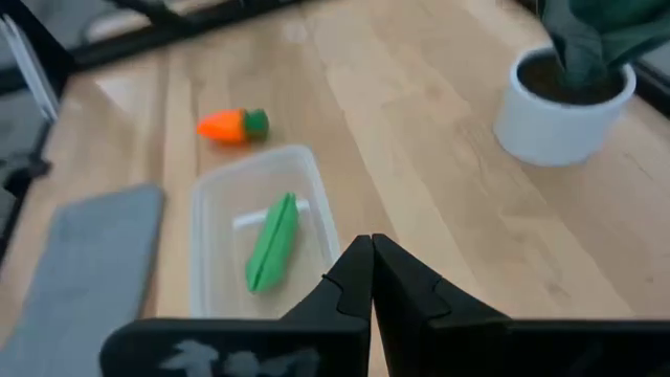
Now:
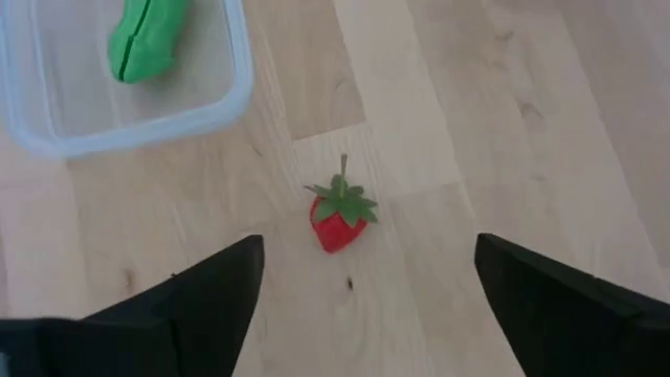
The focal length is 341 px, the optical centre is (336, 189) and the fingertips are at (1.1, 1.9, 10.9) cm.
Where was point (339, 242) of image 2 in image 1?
out of view
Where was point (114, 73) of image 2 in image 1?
[249, 289]
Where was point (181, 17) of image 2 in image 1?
[290, 243]
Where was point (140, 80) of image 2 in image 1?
[260, 292]
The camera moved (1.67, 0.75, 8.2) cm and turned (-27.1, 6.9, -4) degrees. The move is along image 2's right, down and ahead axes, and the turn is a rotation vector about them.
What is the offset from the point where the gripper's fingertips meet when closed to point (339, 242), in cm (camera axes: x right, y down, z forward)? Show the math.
Same point in image 1: out of view, so can't triangulate
Depth ~ 18.1 cm
Right of the camera = (x - centre x) * depth / focal length = (339 - 336) * 18.1 / 341 = 0.2 cm
Down from the camera = (y - centre y) * depth / focal length = (242 - 189) * 18.1 / 341 = 2.8 cm
Offset = (right, down, depth) - fingertips = (0.2, 2.8, 18.1) - (1.1, 1.9, 10.9) = (-0.9, 0.9, 7.2) cm
If I closed now, would that point be between the fingertips? no
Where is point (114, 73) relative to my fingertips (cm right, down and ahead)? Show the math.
Same point in image 1: (249, 289)
Lens distortion: small
With the camera's turn undone = (249, 289) rotated by (27.1, -6.9, 4) degrees = (204, 117)
Shift in x = 204 - 114 = 90 px
Pixels from centre = 204 - 336 = -132 px
Depth = (focal length * move right - pixels from centre * move ahead) / shift = (341 * 1.67 - (-132) * 8.2) / 90 = (569.47 - (-1082.4)) / 90 = 1651.87 / 90 = 18.4 cm
Right of the camera ~ -12.2 cm
Down from the camera ~ -6.3 cm
Offset = (right, down, depth) - fingertips = (-12.2, -6.3, 18.4) - (1.1, 1.9, 10.9) = (-13.3, -8.2, 7.5) cm
If I closed now, would that point be between the fingertips? no
